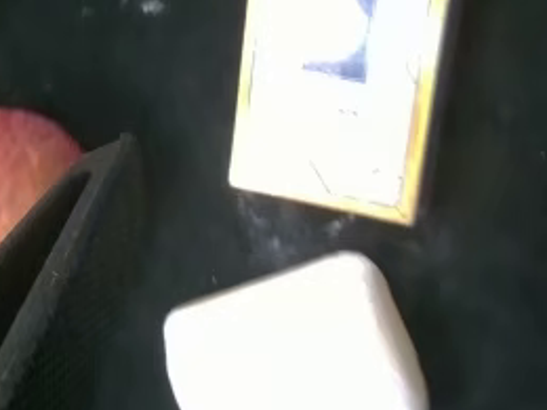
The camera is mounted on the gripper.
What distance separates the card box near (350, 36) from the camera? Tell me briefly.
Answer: Estimated at 196 mm.
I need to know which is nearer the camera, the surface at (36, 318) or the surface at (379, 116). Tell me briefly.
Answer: The surface at (36, 318) sits closer.
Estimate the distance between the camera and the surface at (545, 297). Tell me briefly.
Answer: Estimated at 202 mm.
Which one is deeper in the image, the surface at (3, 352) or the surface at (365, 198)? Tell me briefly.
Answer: The surface at (365, 198) is farther.
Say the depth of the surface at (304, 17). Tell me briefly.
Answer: 201 mm.
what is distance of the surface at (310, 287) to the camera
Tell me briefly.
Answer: That's 216 mm.
